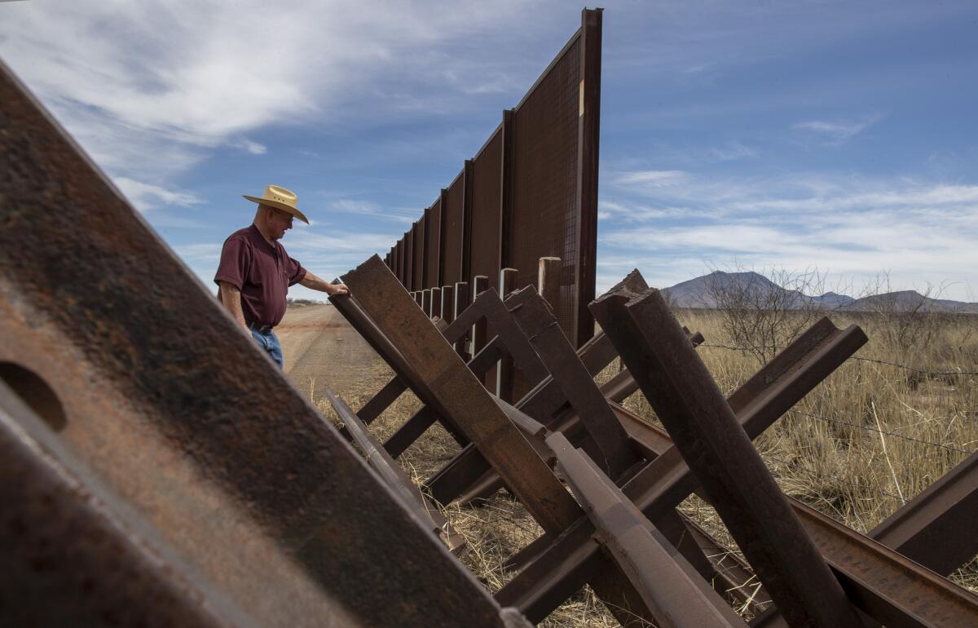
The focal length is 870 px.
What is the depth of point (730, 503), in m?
2.095
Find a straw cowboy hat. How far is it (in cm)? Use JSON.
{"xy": [279, 201], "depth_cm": 448.0}
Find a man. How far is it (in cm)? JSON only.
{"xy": [265, 269], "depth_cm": 438.8}
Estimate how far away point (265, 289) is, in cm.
440.4
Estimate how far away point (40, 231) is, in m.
1.482
